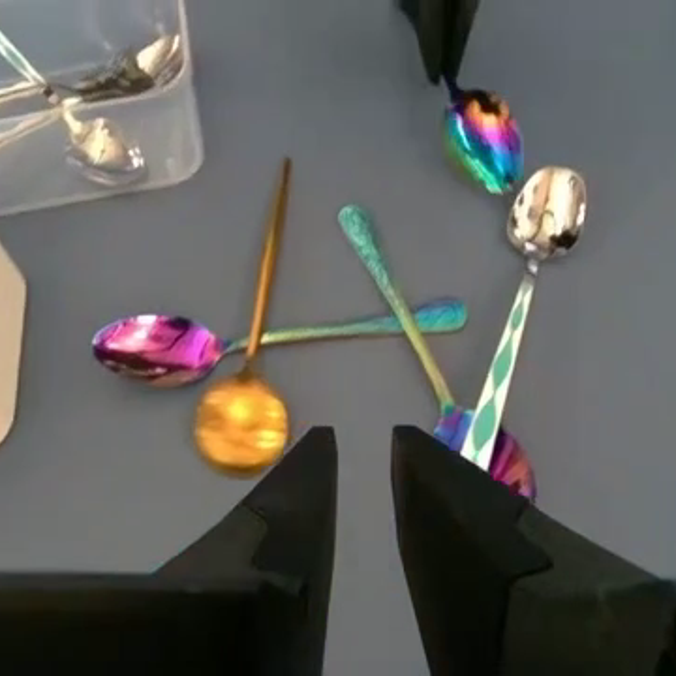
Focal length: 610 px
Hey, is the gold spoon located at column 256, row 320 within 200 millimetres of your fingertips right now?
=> no
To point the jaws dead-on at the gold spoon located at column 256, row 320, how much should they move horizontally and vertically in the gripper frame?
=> 38 millimetres left, then 50 millimetres down
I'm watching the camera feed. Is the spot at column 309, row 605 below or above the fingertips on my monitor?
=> below
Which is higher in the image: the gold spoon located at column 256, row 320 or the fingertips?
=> the gold spoon located at column 256, row 320
